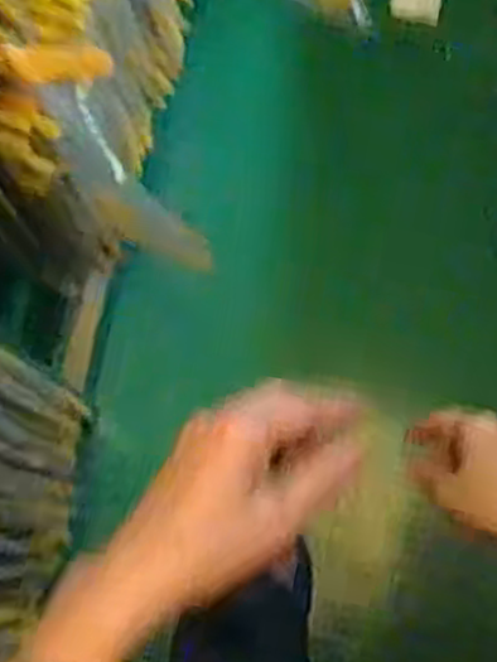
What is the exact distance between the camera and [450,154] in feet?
4.952

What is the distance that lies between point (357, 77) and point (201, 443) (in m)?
1.206

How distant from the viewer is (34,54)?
2.982 ft

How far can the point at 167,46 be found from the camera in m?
1.236

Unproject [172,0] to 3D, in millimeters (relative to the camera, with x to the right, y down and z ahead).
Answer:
(-97, -419, 1222)

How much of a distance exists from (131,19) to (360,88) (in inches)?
21.24

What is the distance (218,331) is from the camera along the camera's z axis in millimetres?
1609

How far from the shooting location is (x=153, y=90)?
123.8cm

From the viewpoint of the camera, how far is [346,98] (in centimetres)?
156.6

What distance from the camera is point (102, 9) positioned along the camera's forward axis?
3.369 ft

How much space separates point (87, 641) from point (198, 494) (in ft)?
0.237

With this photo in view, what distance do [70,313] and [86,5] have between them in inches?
17.62

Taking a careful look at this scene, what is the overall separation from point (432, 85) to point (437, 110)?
42 millimetres

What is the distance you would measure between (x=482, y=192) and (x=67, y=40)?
0.766m

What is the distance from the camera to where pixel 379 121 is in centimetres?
155.2

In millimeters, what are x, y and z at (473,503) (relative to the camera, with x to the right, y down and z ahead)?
(130, 99, 565)

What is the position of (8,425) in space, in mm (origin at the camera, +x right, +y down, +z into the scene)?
(-216, 83, 933)

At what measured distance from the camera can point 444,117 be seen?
1512 mm
